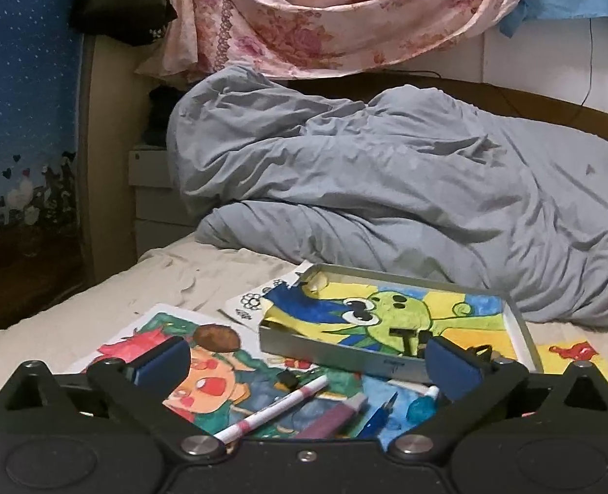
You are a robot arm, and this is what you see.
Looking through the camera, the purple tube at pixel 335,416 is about 31.4 cm away.
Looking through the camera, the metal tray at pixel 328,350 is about 40.5 cm away.
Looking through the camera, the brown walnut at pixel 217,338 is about 45.2 cm away.
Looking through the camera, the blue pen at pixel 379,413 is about 32.8 cm away.
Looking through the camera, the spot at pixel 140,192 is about 122.6 cm away.
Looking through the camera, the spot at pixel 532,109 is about 113.1 cm away.
